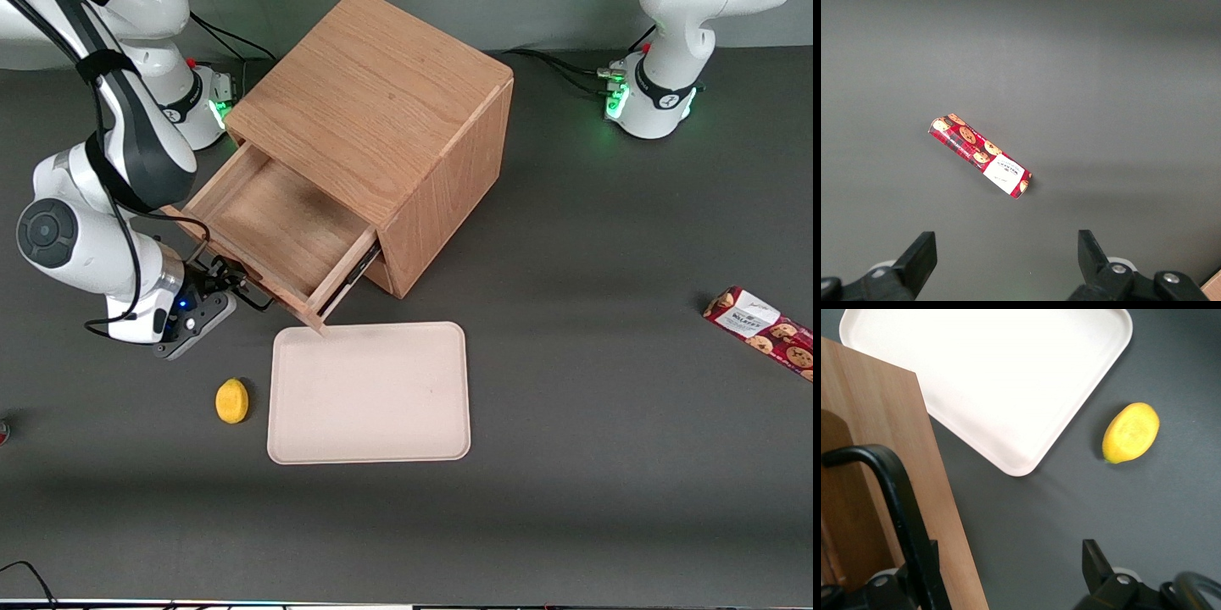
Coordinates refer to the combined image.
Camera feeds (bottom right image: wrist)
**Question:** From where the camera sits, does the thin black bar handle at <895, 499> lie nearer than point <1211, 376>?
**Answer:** yes

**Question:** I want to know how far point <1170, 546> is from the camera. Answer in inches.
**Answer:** The depth is 13.7 inches.

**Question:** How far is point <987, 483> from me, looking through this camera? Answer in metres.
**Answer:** Close to 0.388 metres.

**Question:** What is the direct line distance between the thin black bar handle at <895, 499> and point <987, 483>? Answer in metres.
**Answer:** About 0.284 metres, straight-line.

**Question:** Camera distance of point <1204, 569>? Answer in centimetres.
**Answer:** The depth is 34.5 centimetres.

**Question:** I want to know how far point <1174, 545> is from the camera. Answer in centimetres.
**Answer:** Somewhere near 34.8 centimetres.

